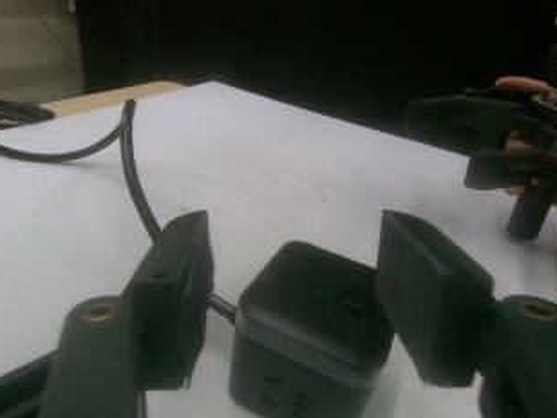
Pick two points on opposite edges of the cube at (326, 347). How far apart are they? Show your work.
Physical size ≈ 5.7 cm
Opposite edges: (235, 314), (381, 368)
Size in pixels = √((381 − 235)² + (368 − 314)²) = 156 px
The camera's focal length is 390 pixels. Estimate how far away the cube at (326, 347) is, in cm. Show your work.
Depth = focal length × physical size ÷ size in pixels = 390 × 5.7 ÷ 156 = 14.2 cm
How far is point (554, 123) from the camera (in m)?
0.251
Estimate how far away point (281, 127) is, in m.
0.496
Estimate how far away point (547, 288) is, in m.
0.285
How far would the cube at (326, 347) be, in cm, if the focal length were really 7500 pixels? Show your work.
Depth = focal length × physical size ÷ size in pixels = 7500 × 5.7 ÷ 156 = 274.0 cm
